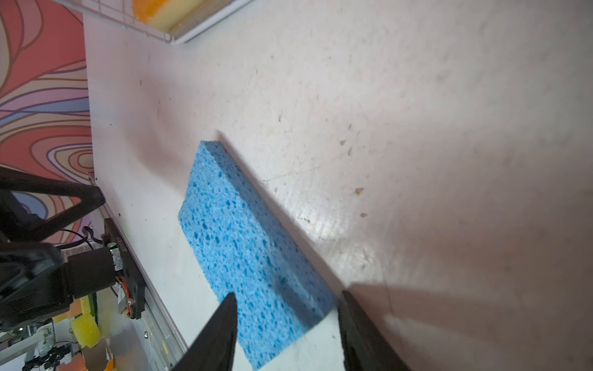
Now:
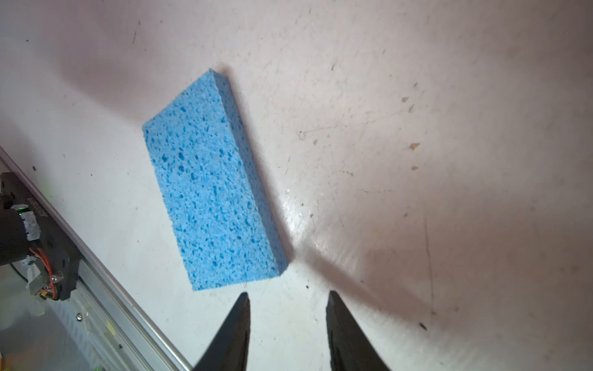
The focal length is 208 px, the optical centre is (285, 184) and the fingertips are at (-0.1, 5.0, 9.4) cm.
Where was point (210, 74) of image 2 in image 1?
[203, 144]
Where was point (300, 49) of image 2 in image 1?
[254, 106]
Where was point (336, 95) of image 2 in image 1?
[286, 144]
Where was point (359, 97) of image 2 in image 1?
[304, 144]
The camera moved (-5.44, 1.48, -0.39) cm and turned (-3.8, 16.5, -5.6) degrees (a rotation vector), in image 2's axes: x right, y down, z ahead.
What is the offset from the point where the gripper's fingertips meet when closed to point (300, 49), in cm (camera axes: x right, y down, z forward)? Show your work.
Match in image 1: (254, 106)
Lens distortion: small
Corrected for the turn = (254, 106) rotated by (3.8, -16.5, 5.6) degrees = (196, 76)
Disparity in x = 196 − 300 = -104 px
Pixels from centre = 196 − 285 = -89 px
Depth = (focal length × move right − pixels from centre × move ahead) / disparity = (208 × (-5.44) − (-89) × (-0.39)) / (-104) = (-1131.52 − 34.71) / (-104) = -1166.23 / (-104) = 11.2 cm
Right of the camera ≈ 0.8 cm
Down from the camera ≈ -6.8 cm
From the fingertips = (right, down, depth) − fingertips = (0.8, -6.8, 11.2) − (-0.1, 5.0, 9.4) = (0.9, -11.8, 1.8) cm
Is that point where the fingertips would close? no
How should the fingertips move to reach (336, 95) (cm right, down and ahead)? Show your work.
Match in image 1: (286, 144)
Lens distortion: small
Corrected for the turn = (286, 144) rotated by (3.8, -16.5, 5.6) degrees = (229, 125)
Disparity in x = 229 − 336 = -107 px
Pixels from centre = 229 − 285 = -56 px
Depth = (focal length × move right − pixels from centre × move ahead) / disparity = (208 × (-5.44) − (-56) × (-0.39)) / (-107) = (-1131.52 − 21.84) / (-107) = -1153.36 / (-107) = 10.8 cm
Right of the camera ≈ 2.7 cm
Down from the camera ≈ -4.3 cm
From the fingertips = (right, down, depth) − fingertips = (2.7, -4.3, 10.8) − (-0.1, 5.0, 9.4) = (2.8, -9.3, 1.4) cm
Is that point where the fingertips would close? no
